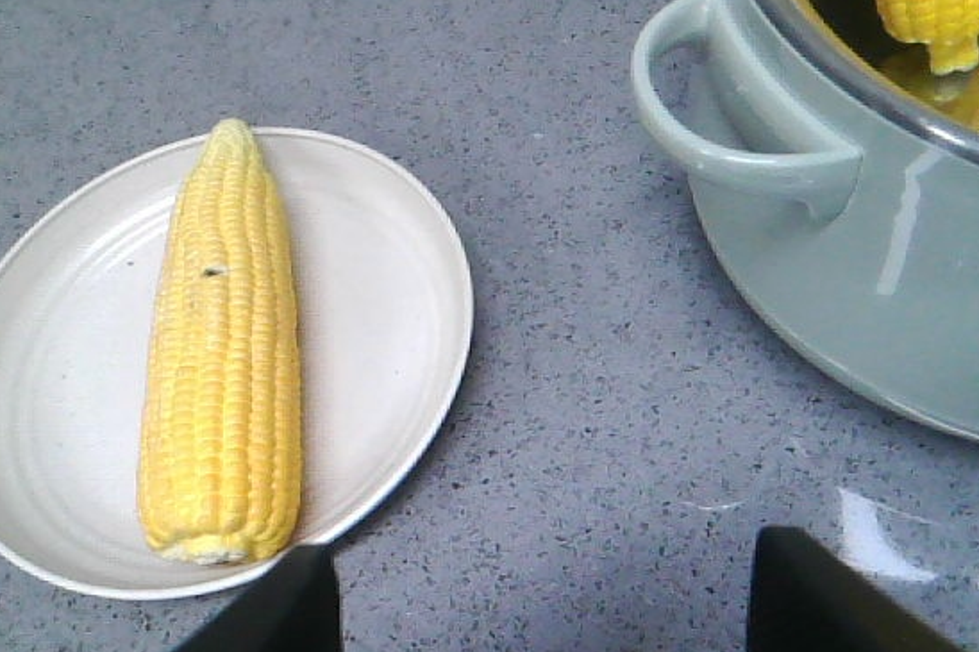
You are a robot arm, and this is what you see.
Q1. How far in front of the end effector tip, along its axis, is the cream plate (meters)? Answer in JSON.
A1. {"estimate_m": 0.248}

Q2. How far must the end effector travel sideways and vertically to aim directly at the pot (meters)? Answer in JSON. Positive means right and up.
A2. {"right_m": 0.104, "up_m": 0.015}

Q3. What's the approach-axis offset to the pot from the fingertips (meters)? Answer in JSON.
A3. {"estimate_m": 0.115}

